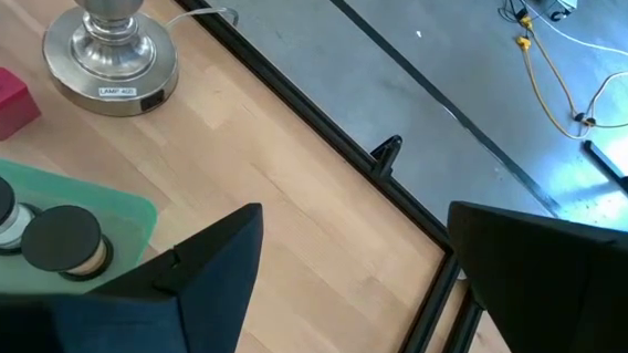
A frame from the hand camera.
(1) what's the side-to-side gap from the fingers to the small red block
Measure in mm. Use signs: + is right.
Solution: -294
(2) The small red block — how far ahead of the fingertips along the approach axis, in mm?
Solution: 213
